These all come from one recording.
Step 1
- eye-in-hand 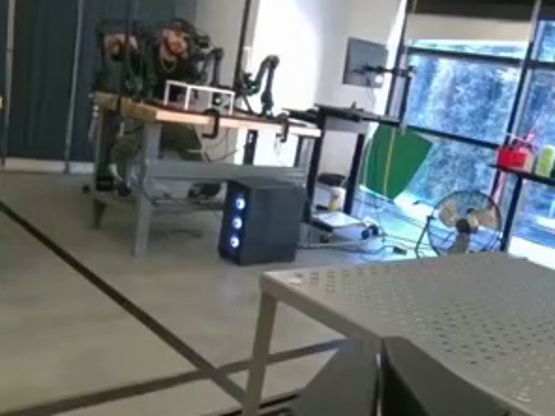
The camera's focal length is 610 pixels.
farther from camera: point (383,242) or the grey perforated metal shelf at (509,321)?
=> point (383,242)
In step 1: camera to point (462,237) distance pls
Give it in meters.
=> 4.38
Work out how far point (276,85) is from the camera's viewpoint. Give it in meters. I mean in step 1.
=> 4.69
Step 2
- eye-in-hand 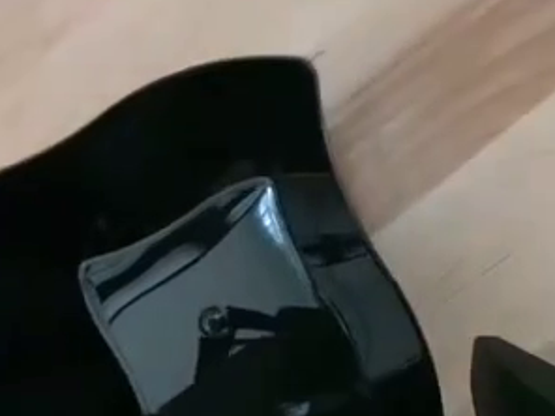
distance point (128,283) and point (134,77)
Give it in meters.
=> 0.06
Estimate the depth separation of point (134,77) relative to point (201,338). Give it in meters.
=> 0.04
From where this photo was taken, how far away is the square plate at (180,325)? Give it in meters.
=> 0.11
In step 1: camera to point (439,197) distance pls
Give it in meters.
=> 4.75
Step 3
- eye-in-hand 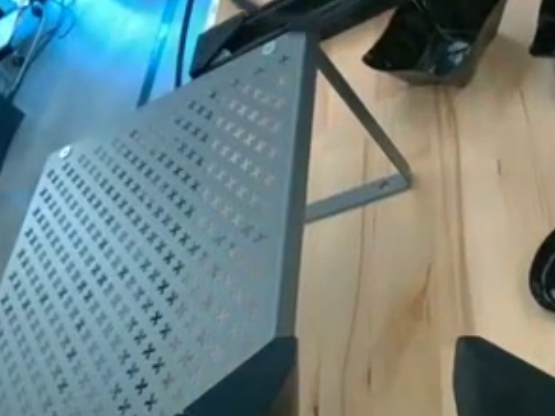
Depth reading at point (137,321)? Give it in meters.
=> 0.28
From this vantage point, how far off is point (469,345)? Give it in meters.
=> 0.10
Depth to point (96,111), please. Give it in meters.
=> 3.07
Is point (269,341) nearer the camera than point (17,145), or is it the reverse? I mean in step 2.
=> point (269,341)
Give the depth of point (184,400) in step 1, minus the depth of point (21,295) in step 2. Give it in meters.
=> 2.02
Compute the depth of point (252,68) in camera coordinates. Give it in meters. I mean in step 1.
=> 4.63
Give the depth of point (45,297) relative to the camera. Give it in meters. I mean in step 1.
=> 2.88
